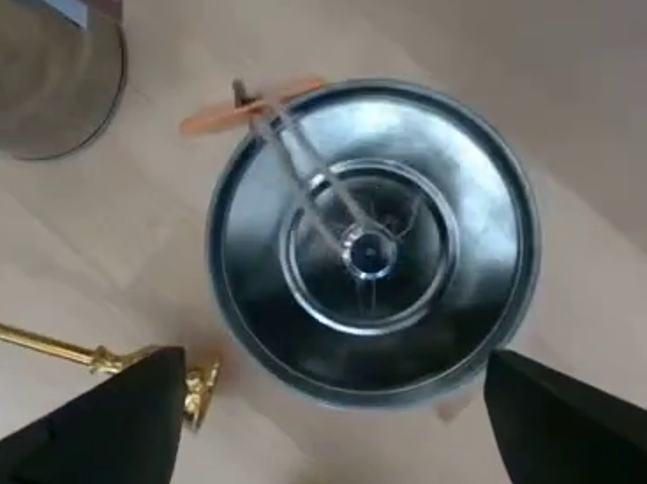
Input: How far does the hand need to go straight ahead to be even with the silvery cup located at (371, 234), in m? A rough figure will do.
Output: 0.03
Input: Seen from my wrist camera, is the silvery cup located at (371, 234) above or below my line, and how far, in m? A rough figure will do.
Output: 0.02 up
